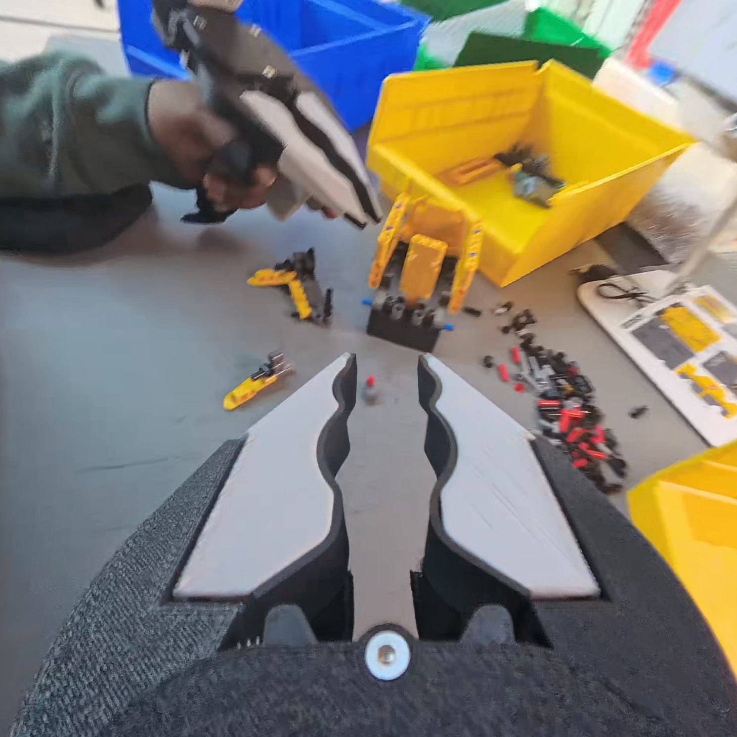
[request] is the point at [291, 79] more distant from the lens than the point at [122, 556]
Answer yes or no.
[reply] Yes.
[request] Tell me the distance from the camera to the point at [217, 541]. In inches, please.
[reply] ~2.7 in.
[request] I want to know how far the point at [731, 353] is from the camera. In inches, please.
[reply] ~14.2 in.
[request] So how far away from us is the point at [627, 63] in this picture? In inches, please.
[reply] ~146.5 in.
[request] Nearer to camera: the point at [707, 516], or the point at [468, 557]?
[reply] The point at [468, 557].
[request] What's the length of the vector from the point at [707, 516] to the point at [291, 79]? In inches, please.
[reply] ~15.5 in.
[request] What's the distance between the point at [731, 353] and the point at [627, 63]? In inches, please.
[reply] ~189.1 in.
